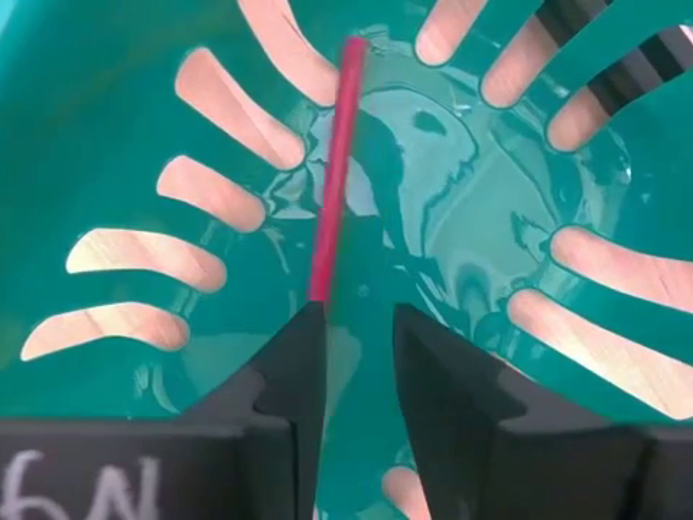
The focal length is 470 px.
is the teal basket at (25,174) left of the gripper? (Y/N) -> Y.
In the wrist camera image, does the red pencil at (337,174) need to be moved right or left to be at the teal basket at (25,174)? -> left
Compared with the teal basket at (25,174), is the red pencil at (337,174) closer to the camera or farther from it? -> farther
